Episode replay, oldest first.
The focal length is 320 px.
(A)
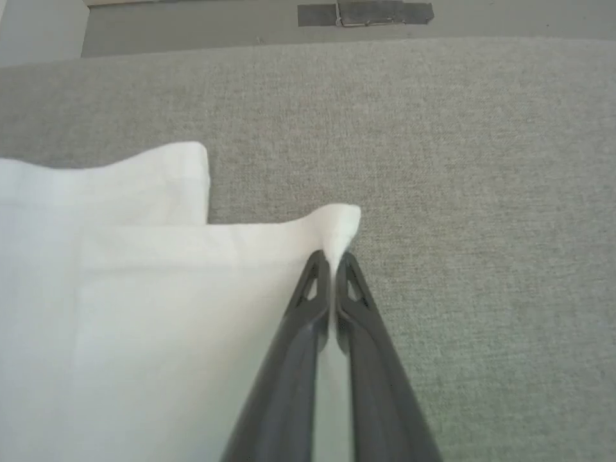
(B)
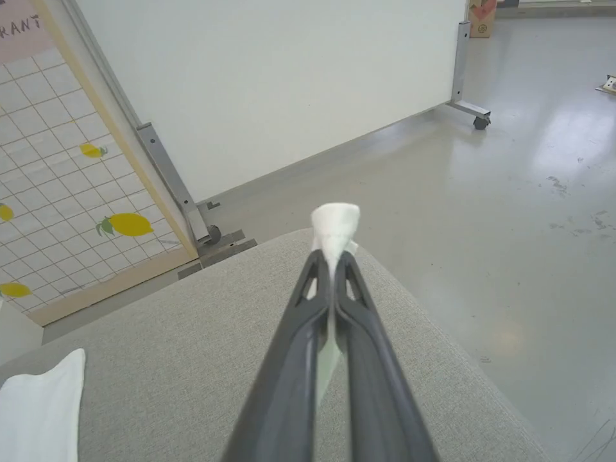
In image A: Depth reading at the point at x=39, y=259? 121 mm
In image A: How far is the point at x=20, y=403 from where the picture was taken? 107 mm
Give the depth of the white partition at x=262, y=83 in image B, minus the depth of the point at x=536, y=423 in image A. 839 mm
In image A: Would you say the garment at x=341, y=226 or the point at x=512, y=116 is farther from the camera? the point at x=512, y=116
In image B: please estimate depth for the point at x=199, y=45 816 mm
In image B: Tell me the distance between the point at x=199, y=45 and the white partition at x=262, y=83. 193 mm
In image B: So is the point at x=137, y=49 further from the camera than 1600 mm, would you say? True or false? false
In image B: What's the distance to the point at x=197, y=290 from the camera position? 440 mm
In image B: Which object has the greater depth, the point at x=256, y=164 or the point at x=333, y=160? the point at x=333, y=160
